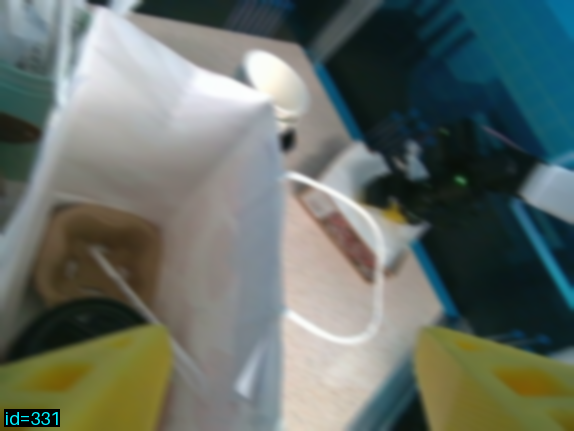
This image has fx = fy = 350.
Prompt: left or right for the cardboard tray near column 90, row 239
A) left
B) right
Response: A

